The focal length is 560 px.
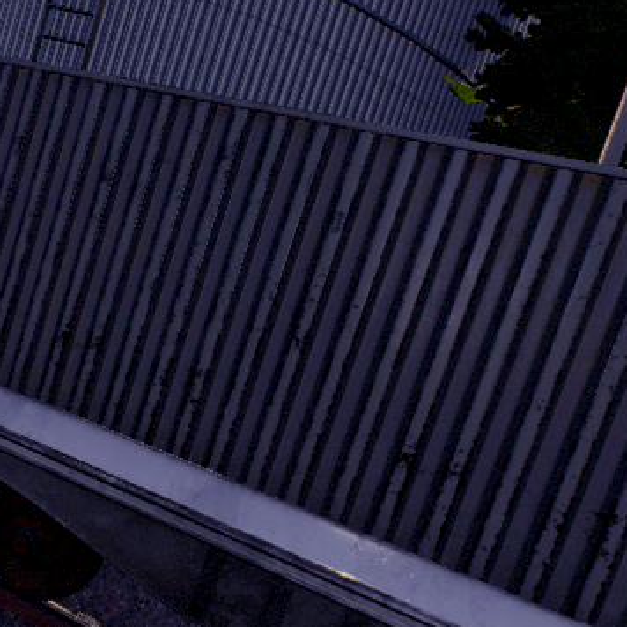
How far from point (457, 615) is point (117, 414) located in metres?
2.46

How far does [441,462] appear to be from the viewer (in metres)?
3.41

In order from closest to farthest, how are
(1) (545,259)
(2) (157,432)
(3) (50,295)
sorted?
(1) (545,259), (2) (157,432), (3) (50,295)

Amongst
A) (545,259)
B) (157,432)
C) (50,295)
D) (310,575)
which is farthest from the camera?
(50,295)

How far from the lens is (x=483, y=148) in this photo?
142 inches

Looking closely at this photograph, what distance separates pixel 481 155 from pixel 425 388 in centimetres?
139

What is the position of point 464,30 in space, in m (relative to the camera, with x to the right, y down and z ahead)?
(2.76, -5.36, 12.41)

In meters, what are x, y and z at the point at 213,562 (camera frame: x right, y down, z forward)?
(-0.63, 1.60, 3.39)

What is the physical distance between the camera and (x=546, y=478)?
3.33 m

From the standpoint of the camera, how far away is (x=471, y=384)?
3.45m

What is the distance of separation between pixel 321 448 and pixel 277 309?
3.06ft

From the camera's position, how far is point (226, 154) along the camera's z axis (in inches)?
152

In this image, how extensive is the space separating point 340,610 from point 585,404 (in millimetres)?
1814

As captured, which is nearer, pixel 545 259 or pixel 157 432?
pixel 545 259

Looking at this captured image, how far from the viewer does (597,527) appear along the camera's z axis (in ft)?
10.6

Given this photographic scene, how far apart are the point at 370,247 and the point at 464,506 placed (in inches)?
64.4

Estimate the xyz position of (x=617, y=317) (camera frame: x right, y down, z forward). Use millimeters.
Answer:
(1596, 56, 3383)

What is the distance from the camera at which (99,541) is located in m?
3.56

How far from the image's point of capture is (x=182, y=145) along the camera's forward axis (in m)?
3.94

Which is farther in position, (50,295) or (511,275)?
(50,295)

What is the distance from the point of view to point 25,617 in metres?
3.78

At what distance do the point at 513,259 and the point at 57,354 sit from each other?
3055mm

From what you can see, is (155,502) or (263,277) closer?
(155,502)
